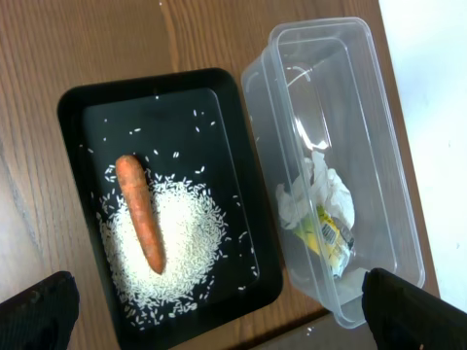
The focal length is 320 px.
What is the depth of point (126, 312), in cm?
33.9
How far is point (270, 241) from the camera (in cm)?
38.0
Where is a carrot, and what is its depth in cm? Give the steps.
Position in the image: (131, 179)
Edges: (125, 156), (156, 272)
Apparent size = √((156 - 125)² + (272 - 156)²) = 120 px
Actual size ≈ 12.7 cm
Depth = focal length · actual size / apparent size = 320 · 12.7 / 120 = 33.9 cm
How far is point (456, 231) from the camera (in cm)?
46.4
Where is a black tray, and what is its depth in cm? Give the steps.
Position in the image: (153, 103)
Edges: (141, 79), (208, 330)
Apparent size = √((208 - 141)² + (330 - 79)²) = 260 px
Actual size ≈ 28.1 cm
Depth = focal length · actual size / apparent size = 320 · 28.1 / 260 = 34.6 cm
